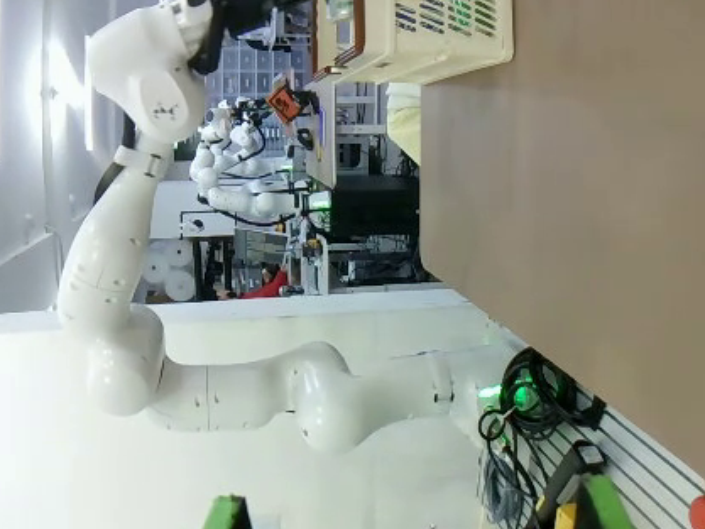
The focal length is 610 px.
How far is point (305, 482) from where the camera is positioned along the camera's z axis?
1.796 metres

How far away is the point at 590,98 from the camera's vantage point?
0.574 m

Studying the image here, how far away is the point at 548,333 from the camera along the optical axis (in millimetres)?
690

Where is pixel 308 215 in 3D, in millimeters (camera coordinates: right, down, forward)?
(-191, -214, 2645)

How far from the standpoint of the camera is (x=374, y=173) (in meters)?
3.295

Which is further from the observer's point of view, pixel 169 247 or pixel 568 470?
pixel 169 247

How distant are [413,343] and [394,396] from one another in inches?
37.73

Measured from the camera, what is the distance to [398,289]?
2205mm

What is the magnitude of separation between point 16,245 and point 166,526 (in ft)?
5.505

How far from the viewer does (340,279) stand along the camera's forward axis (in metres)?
3.376

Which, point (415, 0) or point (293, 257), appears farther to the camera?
point (293, 257)

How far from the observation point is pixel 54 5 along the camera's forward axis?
2.873 meters

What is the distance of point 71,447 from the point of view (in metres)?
1.662

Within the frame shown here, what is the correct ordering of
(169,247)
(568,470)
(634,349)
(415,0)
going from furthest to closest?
(169,247) > (568,470) > (415,0) > (634,349)

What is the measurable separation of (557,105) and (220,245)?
4.436 metres

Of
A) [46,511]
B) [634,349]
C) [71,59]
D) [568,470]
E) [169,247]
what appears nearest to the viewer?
[634,349]

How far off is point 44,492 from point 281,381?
1.229 m

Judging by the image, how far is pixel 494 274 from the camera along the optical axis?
32.91 inches

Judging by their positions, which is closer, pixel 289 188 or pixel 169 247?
pixel 289 188

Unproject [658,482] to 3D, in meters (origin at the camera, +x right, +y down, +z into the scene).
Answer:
(0.374, 0.262, 0.648)

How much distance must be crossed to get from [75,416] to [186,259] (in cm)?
331.1

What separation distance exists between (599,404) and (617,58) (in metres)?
0.477

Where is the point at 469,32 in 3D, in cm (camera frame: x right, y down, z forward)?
(14.4, -29.2, 72.2)
